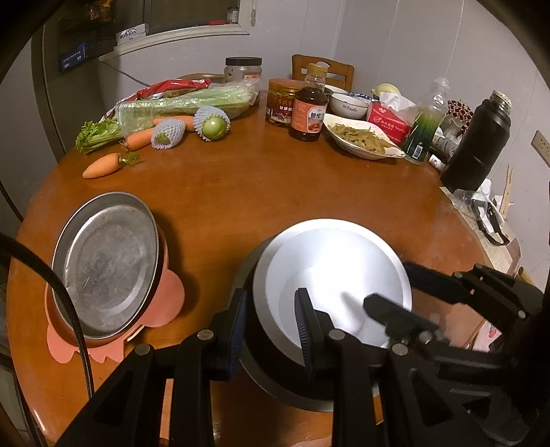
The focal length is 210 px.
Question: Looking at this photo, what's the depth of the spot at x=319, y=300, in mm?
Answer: The camera is 156 mm from the spot at x=319, y=300.

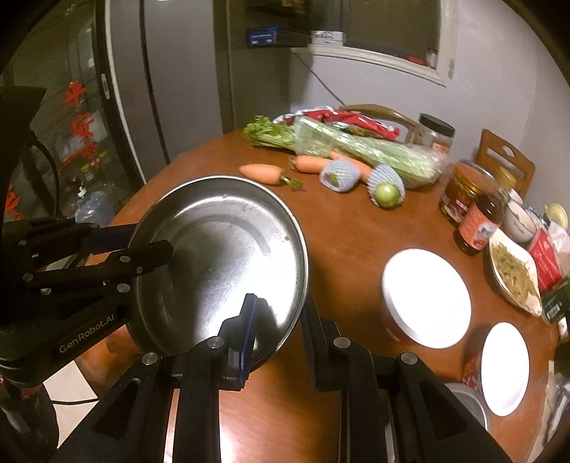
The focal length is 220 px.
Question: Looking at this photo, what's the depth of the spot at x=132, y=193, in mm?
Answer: The camera is 1556 mm from the spot at x=132, y=193.

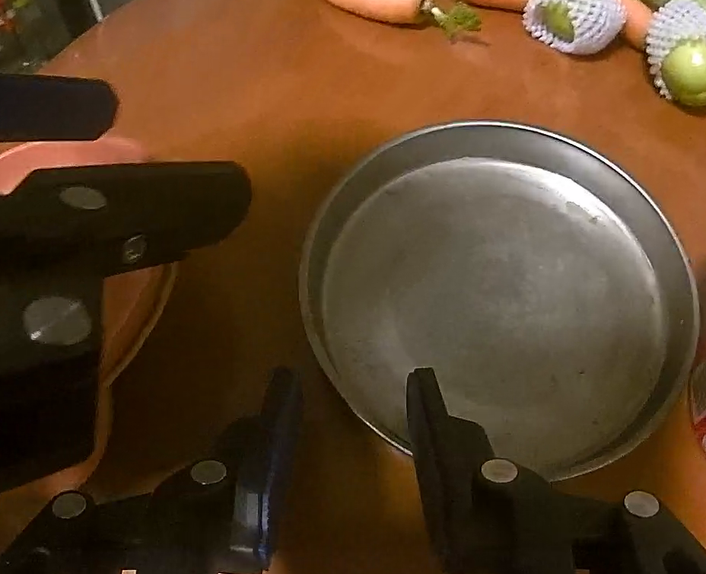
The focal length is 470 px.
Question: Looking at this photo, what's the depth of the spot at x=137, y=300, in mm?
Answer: The camera is 124 mm from the spot at x=137, y=300.

